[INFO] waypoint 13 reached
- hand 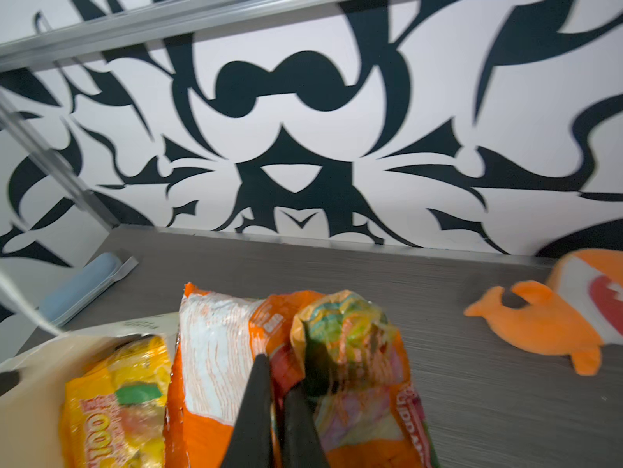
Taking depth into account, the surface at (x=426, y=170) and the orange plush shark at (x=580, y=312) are 26.3 centimetres apart.
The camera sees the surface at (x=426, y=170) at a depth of 44.3 centimetres.
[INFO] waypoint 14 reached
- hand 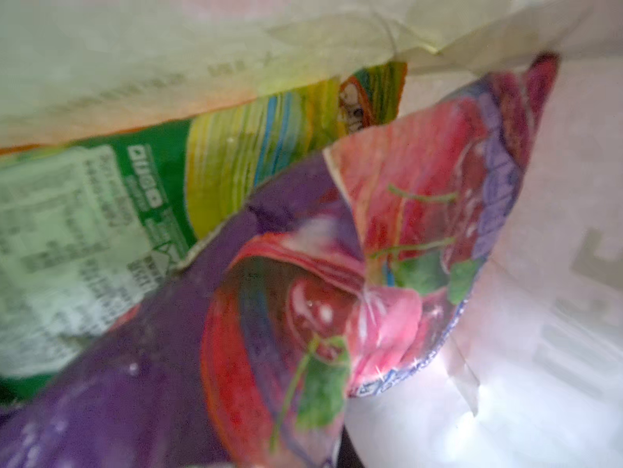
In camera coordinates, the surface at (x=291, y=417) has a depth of 5.3 centimetres.
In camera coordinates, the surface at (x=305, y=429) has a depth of 5.5 centimetres.
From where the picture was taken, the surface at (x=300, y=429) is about 5.5 centimetres away.
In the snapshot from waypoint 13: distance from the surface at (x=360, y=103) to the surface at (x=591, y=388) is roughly 47.4 centimetres
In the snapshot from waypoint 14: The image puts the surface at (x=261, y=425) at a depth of 4.9 centimetres.
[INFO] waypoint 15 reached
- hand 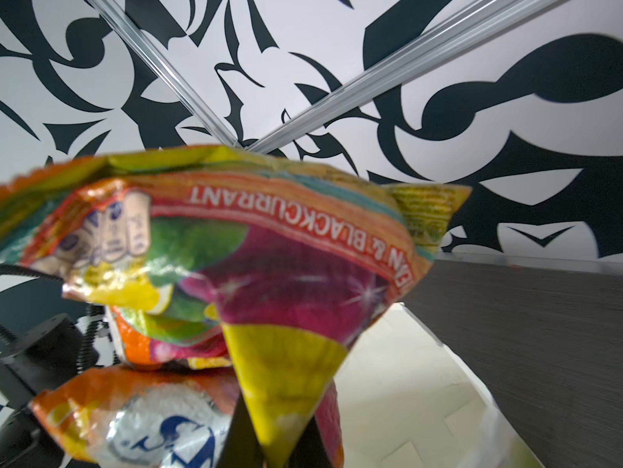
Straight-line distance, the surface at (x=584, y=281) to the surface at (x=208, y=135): 85.3 centimetres.
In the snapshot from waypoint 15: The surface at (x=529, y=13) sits 28.7 centimetres from the camera.
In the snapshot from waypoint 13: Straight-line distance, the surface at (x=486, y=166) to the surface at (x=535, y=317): 21.2 centimetres.
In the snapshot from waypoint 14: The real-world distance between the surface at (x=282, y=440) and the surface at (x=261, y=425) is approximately 0.9 centimetres.
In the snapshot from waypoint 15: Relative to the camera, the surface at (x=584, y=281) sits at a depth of 44.4 centimetres.
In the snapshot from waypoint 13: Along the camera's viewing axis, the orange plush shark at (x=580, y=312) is 36.6 centimetres out.
